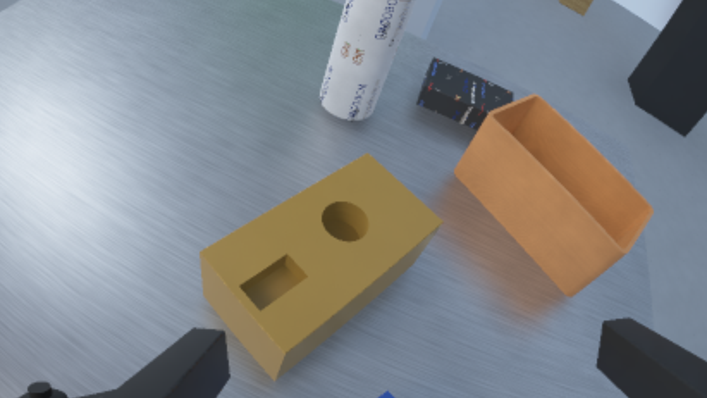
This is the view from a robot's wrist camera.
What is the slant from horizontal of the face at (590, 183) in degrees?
90
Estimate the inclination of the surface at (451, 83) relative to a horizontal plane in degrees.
0
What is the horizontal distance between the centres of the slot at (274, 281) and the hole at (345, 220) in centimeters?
5.9
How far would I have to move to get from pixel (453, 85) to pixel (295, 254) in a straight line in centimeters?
28.2
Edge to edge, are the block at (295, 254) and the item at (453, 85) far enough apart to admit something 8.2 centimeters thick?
Yes
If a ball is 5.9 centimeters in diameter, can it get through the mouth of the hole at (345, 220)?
No
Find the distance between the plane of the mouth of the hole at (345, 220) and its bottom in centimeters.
2.0
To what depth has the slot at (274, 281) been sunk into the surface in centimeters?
1.2
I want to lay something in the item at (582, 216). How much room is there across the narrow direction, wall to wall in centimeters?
8.2
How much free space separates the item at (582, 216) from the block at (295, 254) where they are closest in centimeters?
9.9
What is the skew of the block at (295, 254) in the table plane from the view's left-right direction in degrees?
45
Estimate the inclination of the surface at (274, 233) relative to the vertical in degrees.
90
